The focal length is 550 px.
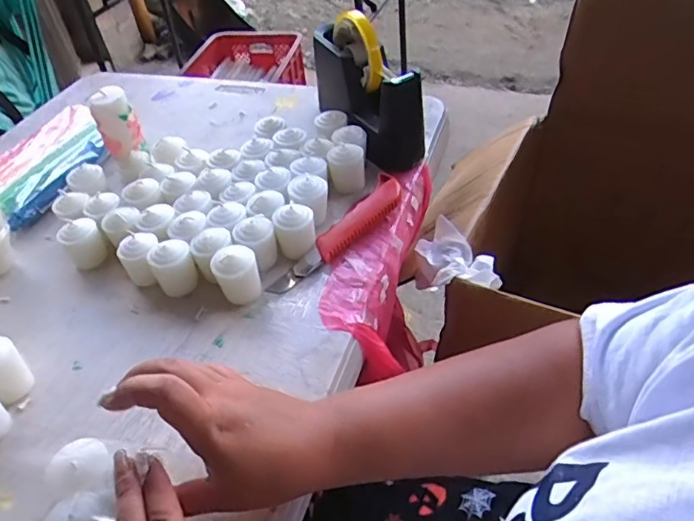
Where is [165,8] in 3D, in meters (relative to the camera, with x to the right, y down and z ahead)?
(-0.851, -1.181, 2.558)

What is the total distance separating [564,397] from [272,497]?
0.620 ft

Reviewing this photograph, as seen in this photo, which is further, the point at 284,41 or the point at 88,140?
the point at 284,41

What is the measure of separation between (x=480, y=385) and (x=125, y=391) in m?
0.21

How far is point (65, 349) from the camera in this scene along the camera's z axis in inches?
18.95

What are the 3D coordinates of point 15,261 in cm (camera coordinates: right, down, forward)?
(-34.6, 0.1, 56.8)

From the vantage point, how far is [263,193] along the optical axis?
20.93 inches

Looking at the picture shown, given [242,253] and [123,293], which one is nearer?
[242,253]

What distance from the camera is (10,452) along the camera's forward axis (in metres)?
0.41

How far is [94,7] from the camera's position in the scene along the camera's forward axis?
8.140 feet

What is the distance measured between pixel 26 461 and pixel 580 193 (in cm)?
74.9

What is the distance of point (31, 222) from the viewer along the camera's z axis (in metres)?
0.60

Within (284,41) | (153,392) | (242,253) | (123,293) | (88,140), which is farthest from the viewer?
(284,41)

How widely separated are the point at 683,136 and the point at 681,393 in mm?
561

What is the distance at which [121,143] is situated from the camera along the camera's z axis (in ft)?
1.99

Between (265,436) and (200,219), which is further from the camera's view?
(200,219)

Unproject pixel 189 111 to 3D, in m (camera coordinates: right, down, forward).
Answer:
(-0.221, -0.209, 0.766)

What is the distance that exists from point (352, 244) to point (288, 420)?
0.23 metres

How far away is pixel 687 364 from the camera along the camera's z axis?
0.806ft

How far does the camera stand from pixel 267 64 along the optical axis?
2.18 metres

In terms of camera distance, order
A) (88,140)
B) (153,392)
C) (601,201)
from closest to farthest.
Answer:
(153,392) < (88,140) < (601,201)

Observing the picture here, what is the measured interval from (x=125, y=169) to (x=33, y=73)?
894 mm

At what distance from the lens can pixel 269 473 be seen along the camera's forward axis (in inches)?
12.68
